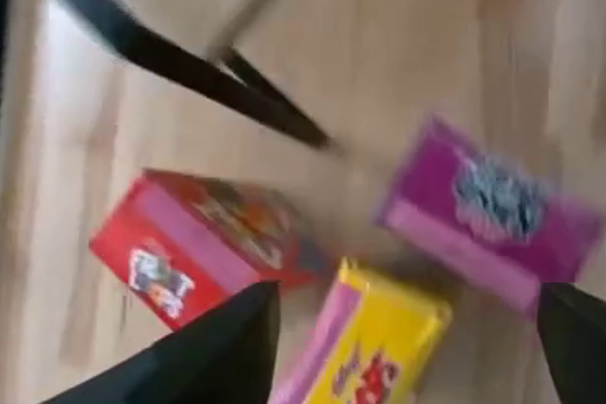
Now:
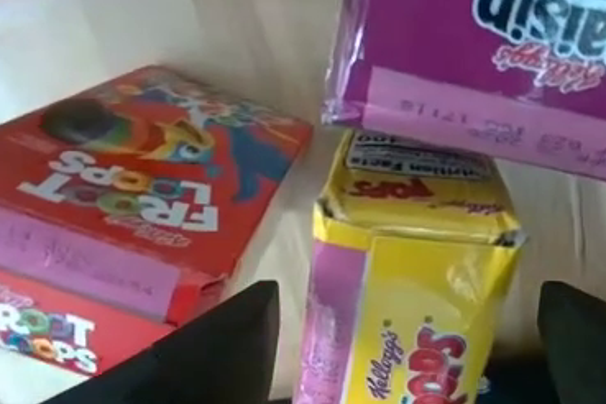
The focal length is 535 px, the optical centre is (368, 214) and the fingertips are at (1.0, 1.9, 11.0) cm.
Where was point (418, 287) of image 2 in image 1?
[383, 323]
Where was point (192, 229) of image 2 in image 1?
[267, 262]
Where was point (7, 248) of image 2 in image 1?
[175, 227]
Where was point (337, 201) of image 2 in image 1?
[355, 260]
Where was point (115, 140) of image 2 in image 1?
[240, 208]
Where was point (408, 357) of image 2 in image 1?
[362, 370]
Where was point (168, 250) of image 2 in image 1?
[253, 264]
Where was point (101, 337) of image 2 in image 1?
[192, 295]
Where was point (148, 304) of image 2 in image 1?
[230, 285]
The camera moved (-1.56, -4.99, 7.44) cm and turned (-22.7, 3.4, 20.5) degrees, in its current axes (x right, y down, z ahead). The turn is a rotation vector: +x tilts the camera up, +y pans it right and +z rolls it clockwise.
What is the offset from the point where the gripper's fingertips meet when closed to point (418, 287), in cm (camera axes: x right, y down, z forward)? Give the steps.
Match in image 1: (383, 323)
Lens distortion: small
Corrected for the turn = (383, 323) rotated by (22.7, -3.4, -20.5) degrees = (351, 106)
Disparity in y = 106 - 287 = -181 px
Pixels from centre = 106 - 214 = -108 px
Depth = (focal length · move down - pixels from centre · move ahead) / disparity = (535 · (-4.99) - (-108) · 7.44) / (-181) = (-2669.65 - (-803.52)) / (-181) = -1866.13 / (-181) = 10.3 cm
Right of the camera = (x - centre x) · depth / focal length = (418 - 368) · 10.3 / 535 = 1.0 cm
Down from the camera = (y - centre y) · depth / focal length = (287 - 214) · 10.3 / 535 = 1.4 cm
From the fingertips = (right, down, depth) - fingertips = (1.0, 1.4, 10.3) - (1.0, 1.9, 11.0) = (0.0, -0.5, -0.7) cm
If I closed now, would that point be between the fingertips? yes
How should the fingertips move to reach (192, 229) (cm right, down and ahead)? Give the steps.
Match in image 1: (267, 262)
Lens distortion: small
Corrected for the turn = (267, 262) rotated by (22.7, -3.4, -20.5) degrees = (216, 89)
Disparity in y = 89 - 229 = -140 px
Pixels from centre = 89 - 214 = -125 px
Depth = (focal length · move down - pixels from centre · move ahead) / disparity = (535 · (-4.99) - (-125) · 7.44) / (-140) = (-2669.65 - (-930)) / (-140) = -1739.65 / (-140) = 12.4 cm
Right of the camera = (x - centre x) · depth / focal length = (192 - 368) · 12.4 / 535 = -4.1 cm
Down from the camera = (y - centre y) · depth / focal length = (229 - 214) · 12.4 / 535 = 0.3 cm
From the fingertips = (right, down, depth) - fingertips = (-4.1, 0.3, 12.4) - (1.0, 1.9, 11.0) = (-5.1, -1.6, 1.4) cm
If I closed now, would that point be between the fingertips? no
